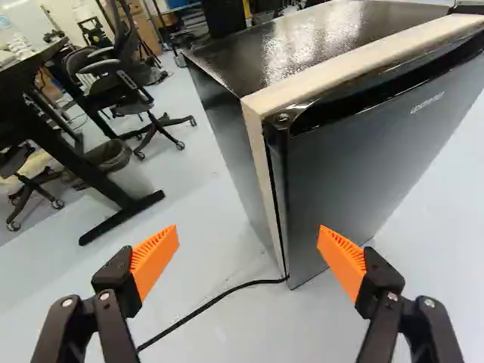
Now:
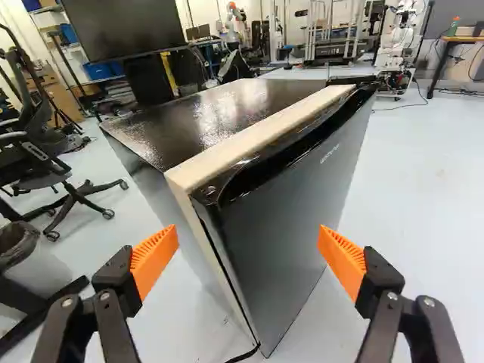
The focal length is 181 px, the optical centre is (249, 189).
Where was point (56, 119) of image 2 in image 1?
[140, 51]
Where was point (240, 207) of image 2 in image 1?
[308, 141]
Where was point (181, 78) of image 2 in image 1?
[259, 4]
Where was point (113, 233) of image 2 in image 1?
[182, 162]
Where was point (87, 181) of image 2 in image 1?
[165, 114]
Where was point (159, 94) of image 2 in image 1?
[232, 25]
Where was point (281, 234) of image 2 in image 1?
[338, 182]
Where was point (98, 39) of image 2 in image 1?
out of view
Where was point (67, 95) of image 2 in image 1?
[149, 26]
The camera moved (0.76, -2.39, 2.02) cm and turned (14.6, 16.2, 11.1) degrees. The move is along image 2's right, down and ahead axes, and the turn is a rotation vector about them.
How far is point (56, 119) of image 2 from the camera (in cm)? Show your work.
In image 1: (140, 51)
Lens distortion: too large to triangulate
Estimated depth: about 306.9 cm
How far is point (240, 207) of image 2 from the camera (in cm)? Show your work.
In image 1: (308, 141)
Lens distortion: small
Corrected for the turn = (308, 141) rotated by (-14.6, -16.2, -11.1) degrees = (249, 184)
Shift in y = 184 - 207 = -23 px
Pixels from centre = 184 - 189 = -5 px
Depth = (focal length * move down - pixels from centre * move ahead) / shift = (181 * (-2.39) - (-5) * 2.02) / (-23) = (-432.59 - (-10.1)) / (-23) = -422.49 / (-23) = 18.4 cm
